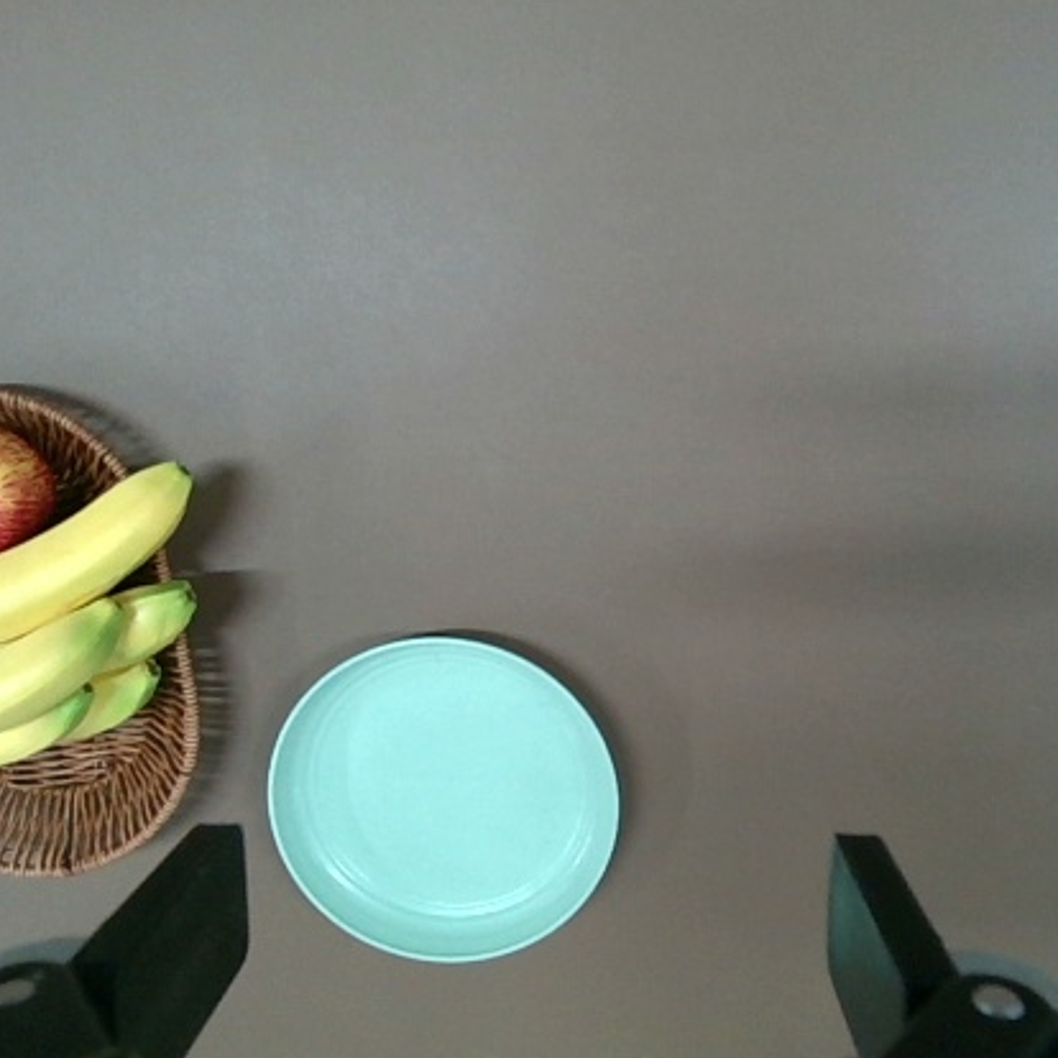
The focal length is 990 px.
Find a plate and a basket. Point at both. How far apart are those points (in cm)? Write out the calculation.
Plate: at (445, 783), depth ≈ 57.8 cm
Basket: at (65, 811), depth ≈ 57.4 cm
Offset in the image plane ≈ 22.3 cm
Depth offset = 57.8 - 57.4 = 0.4 cm
Straight-line distance = √(offset in the image plane² + depth offset²) = √(22.3² + 0.4²) = 22.3 cm
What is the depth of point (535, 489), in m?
0.55
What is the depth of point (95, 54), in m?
0.51
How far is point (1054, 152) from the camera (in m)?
0.51
